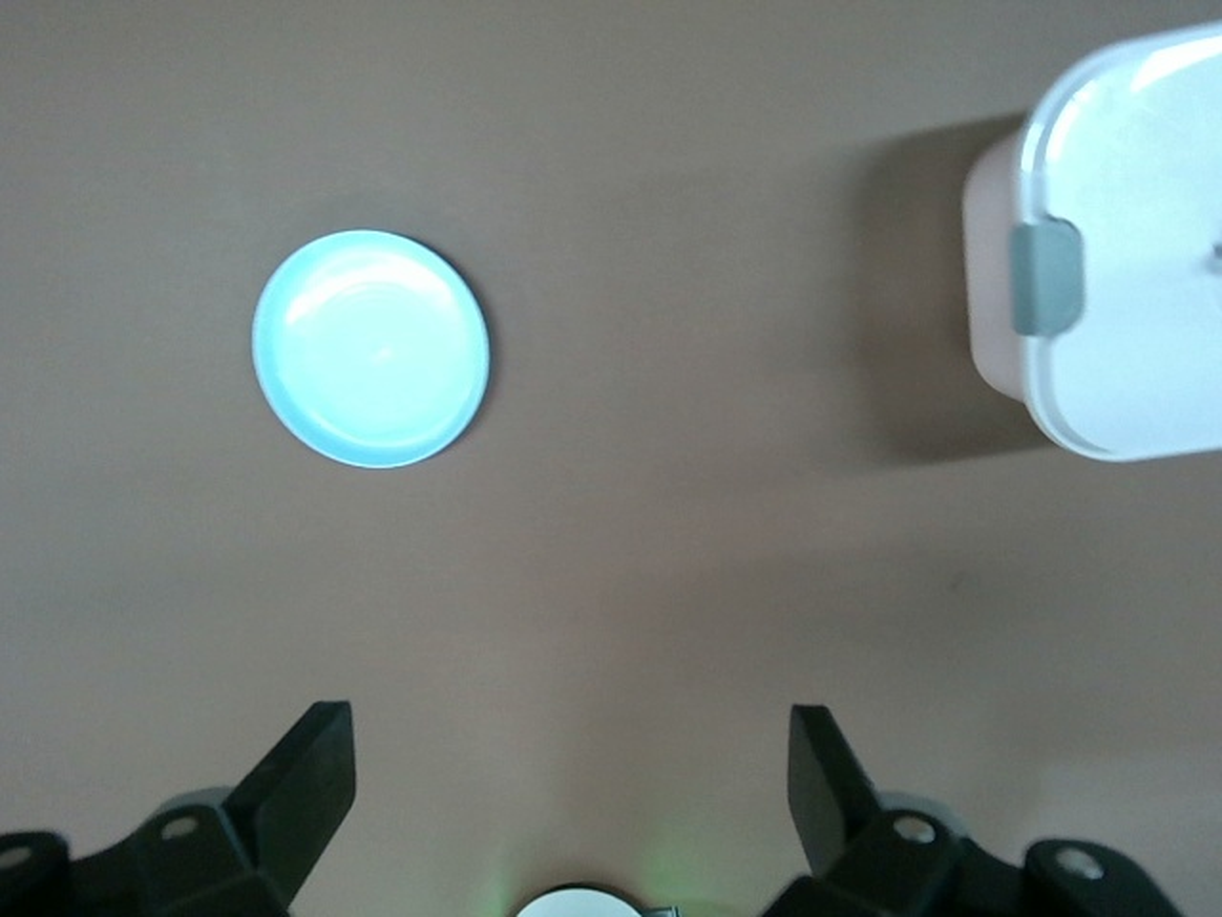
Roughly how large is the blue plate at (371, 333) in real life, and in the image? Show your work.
Real size ≈ 18.5 cm
Opposite edges: (370, 232), (370, 467)
Apparent size = 467 − 232 = 235 px
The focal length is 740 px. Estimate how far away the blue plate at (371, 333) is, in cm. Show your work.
Distance = focal length × real size / apparent size = 740 × 18.5 / 235 = 58.3 cm
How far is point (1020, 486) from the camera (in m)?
0.614
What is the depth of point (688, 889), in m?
0.715
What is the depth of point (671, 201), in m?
0.566
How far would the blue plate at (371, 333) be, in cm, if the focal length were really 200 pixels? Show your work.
Distance = focal length × real size / apparent size = 200 × 18.5 / 235 = 15.7 cm
